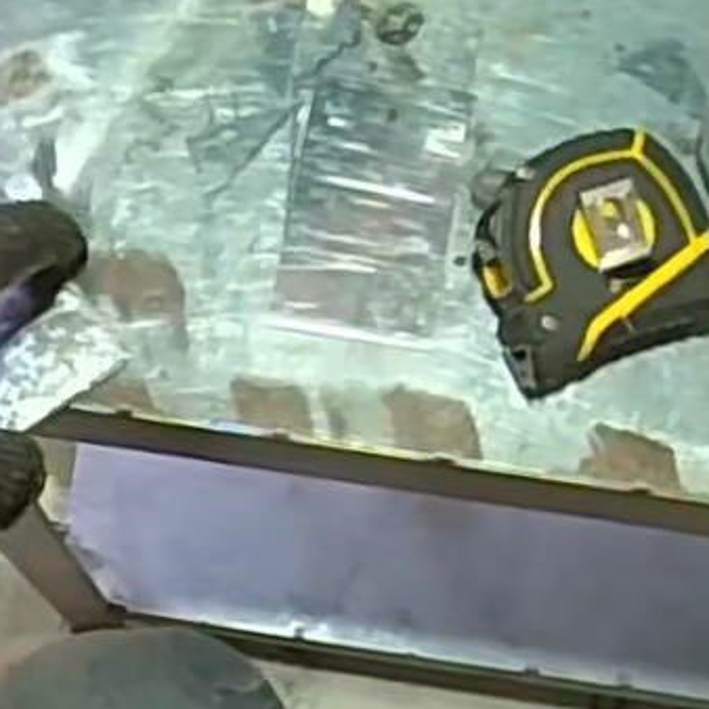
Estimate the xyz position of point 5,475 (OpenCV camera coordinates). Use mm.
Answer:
(-108, 37, 424)

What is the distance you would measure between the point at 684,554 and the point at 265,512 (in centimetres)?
25.7

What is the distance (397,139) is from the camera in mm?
497

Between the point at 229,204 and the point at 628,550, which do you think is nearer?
the point at 229,204

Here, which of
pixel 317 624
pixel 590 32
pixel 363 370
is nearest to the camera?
pixel 363 370

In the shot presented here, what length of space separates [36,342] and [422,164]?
0.482 ft

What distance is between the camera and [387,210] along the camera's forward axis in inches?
19.21

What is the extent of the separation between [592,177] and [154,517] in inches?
18.71

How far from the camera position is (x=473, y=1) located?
520mm

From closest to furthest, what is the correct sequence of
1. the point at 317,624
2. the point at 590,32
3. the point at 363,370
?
the point at 363,370
the point at 590,32
the point at 317,624

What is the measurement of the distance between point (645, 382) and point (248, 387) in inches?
5.24

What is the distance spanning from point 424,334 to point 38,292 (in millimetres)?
130

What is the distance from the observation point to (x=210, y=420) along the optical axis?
0.46 m

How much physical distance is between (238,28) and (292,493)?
0.38 m

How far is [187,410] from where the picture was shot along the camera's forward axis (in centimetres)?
45.8

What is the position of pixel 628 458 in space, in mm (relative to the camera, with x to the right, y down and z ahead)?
(90, 34, 458)

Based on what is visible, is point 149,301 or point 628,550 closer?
point 149,301

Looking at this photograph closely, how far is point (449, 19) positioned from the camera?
0.52 meters

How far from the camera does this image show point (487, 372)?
46.8 cm

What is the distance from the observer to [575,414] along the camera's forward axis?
0.46 m

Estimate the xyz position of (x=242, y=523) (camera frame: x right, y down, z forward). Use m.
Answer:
(-0.069, 0.103, 0.842)

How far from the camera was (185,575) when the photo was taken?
844 millimetres
